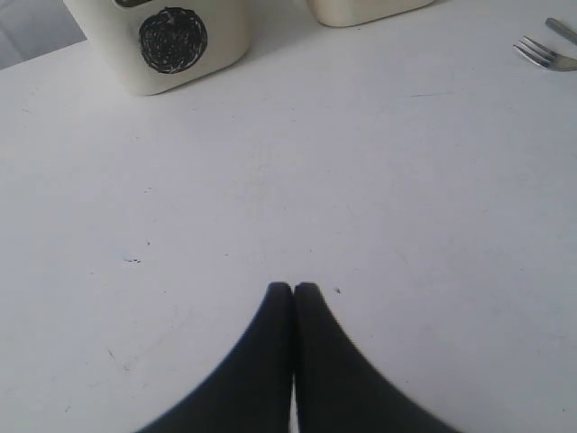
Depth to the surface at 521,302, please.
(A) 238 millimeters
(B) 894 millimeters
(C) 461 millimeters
A
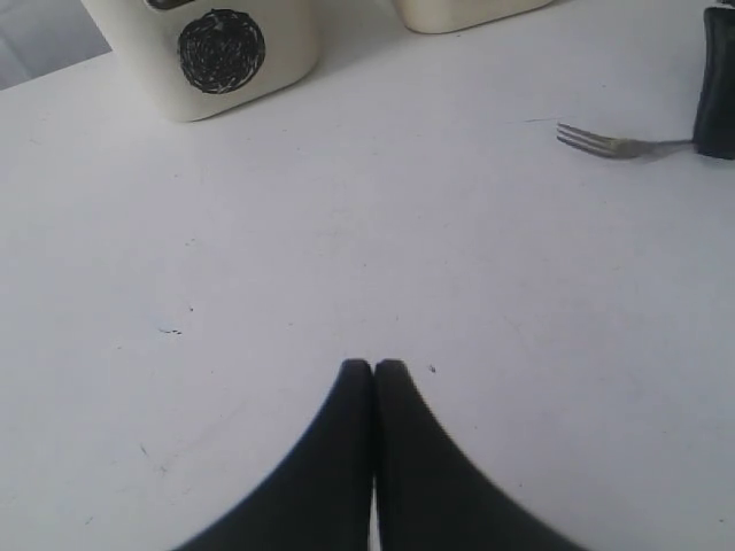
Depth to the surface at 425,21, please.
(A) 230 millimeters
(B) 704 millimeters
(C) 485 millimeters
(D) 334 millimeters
C
